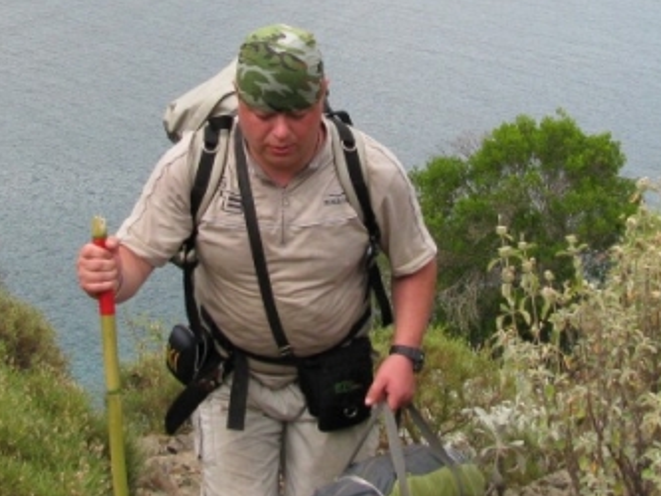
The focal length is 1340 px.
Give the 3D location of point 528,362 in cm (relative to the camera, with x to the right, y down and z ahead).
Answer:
(63, 36, 428)

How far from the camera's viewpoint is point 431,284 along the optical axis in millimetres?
3911

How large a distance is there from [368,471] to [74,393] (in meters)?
2.00

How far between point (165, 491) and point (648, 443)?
3.26m

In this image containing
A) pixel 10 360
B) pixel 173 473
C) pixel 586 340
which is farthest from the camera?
pixel 10 360

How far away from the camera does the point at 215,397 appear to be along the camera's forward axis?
395 cm

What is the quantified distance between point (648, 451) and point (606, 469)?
167mm

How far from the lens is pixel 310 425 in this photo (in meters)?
3.92

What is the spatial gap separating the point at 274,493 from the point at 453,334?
11.3 meters

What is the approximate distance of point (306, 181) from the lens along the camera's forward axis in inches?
144

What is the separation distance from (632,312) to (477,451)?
2.85 feet

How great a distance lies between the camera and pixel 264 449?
3.96 metres

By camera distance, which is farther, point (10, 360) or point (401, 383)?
point (10, 360)

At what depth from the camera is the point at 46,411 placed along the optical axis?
4981 mm

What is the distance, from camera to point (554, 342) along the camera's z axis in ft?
14.0

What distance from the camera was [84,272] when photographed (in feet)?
11.7

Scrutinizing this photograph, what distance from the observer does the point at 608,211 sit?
17210 millimetres

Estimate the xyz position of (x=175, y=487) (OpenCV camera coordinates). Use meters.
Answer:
(-0.79, 1.21, 6.90)

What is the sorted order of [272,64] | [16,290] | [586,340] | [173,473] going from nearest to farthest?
[272,64] → [586,340] → [173,473] → [16,290]

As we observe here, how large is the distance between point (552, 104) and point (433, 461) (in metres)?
24.9

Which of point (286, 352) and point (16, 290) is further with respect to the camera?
point (16, 290)

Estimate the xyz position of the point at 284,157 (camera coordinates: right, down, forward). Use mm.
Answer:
(-121, -240, 3548)
